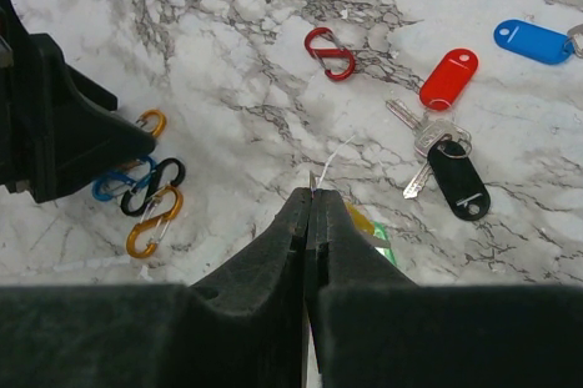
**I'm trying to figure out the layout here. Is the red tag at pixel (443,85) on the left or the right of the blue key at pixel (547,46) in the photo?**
left

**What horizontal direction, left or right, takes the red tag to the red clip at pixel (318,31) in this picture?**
left

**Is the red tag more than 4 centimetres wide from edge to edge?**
no

